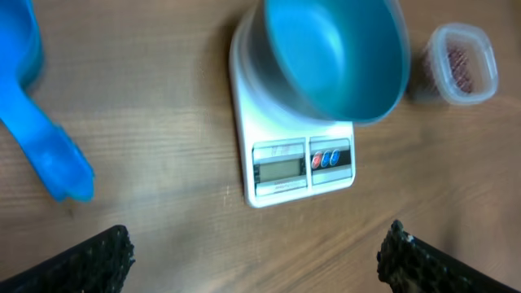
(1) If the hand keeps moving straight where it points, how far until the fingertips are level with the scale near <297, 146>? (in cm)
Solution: 19.4 cm
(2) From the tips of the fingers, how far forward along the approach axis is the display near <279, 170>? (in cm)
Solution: 17.2 cm
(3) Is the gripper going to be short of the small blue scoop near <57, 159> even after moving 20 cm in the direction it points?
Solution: no
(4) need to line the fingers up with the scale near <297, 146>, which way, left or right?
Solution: right
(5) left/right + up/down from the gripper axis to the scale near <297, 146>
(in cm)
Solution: right 4.0 cm, down 5.7 cm
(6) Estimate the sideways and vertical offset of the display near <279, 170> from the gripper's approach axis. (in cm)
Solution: right 1.9 cm, down 7.4 cm
